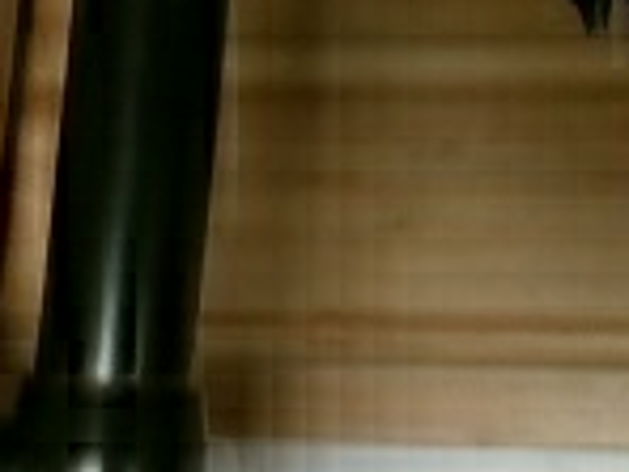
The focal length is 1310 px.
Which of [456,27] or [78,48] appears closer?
[78,48]

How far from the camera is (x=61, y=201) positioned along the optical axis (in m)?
0.184

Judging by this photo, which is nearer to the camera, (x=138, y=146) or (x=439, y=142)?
(x=138, y=146)

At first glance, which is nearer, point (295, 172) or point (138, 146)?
point (138, 146)

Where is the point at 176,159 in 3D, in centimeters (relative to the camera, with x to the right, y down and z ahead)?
(-1.9, -1.1, 18.3)

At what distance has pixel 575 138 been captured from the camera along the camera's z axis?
0.245m

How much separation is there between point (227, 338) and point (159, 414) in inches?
3.12

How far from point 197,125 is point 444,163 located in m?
0.076

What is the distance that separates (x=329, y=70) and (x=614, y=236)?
6.4 centimetres

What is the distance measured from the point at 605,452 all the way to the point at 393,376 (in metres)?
0.043

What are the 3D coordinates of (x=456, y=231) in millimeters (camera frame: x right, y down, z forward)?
(27, -1, 248)

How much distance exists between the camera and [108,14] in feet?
0.606

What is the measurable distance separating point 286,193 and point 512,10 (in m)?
0.056

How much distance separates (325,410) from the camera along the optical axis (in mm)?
253

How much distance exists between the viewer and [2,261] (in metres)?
0.258

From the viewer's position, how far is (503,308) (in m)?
0.246

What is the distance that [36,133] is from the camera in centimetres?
26.1

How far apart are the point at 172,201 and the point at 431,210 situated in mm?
79

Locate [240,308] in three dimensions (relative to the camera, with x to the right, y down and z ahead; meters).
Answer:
(-0.014, 0.014, 0.256)

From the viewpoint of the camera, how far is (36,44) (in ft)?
0.864

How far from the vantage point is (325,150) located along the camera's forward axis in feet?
0.836
